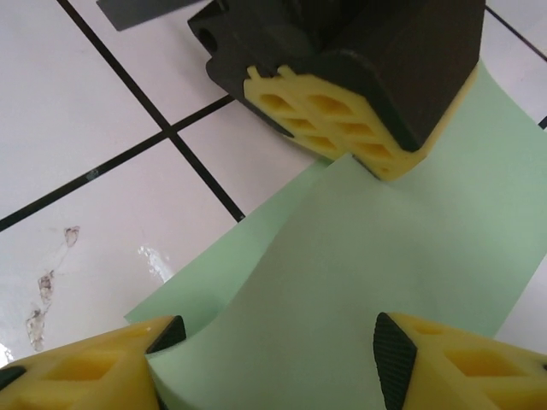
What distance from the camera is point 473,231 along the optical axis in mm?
137

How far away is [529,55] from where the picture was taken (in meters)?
0.191

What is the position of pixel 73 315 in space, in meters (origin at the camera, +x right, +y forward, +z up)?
(-0.064, 0.107, -0.034)

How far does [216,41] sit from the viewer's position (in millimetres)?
82

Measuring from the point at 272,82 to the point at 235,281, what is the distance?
70 millimetres

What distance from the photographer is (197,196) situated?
0.421ft

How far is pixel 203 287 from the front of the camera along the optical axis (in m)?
0.118

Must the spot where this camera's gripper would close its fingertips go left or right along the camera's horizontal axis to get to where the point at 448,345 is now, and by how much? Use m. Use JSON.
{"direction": "right", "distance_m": 0.035}

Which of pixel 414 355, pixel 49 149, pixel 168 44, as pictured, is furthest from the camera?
pixel 168 44

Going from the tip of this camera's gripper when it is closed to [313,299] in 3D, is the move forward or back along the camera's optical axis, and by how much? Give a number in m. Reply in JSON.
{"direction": "forward", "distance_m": 0.025}

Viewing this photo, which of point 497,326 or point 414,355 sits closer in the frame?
point 414,355

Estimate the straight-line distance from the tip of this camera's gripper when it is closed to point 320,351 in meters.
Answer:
0.028

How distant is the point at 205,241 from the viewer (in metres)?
0.123

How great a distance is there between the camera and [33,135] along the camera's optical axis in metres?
0.126

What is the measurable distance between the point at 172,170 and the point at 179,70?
0.049m

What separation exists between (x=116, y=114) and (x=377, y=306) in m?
0.125

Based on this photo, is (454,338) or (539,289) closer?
(454,338)

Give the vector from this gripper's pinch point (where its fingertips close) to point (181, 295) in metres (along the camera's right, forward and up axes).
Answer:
(-0.033, 0.022, 0.005)

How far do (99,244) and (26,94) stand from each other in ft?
0.230

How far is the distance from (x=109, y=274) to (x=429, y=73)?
0.363 ft

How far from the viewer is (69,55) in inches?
5.54

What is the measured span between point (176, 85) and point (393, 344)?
0.128 metres

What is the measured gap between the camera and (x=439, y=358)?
66mm

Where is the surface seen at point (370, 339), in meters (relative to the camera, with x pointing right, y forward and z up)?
(0.034, 0.119, -0.046)

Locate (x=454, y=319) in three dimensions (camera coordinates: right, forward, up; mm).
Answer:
(68, 126, -41)

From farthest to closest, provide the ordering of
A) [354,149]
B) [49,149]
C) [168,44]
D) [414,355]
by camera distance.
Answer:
[168,44]
[49,149]
[354,149]
[414,355]

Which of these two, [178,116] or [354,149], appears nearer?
[354,149]
